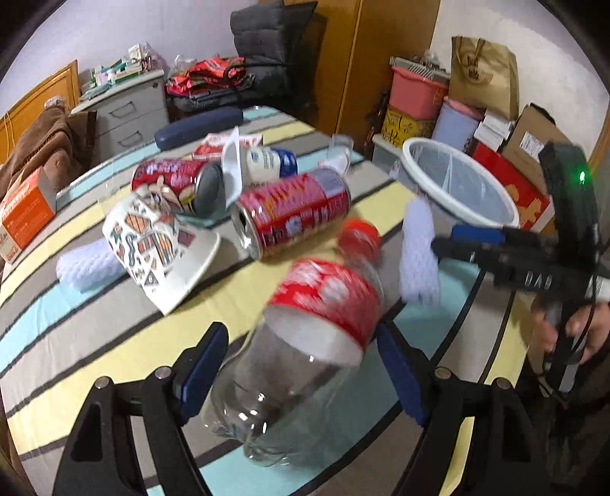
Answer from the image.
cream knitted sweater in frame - NO.
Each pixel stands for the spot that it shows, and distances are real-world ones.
the point at (x=302, y=245)–the point at (x=290, y=84) distance - 0.841 metres.
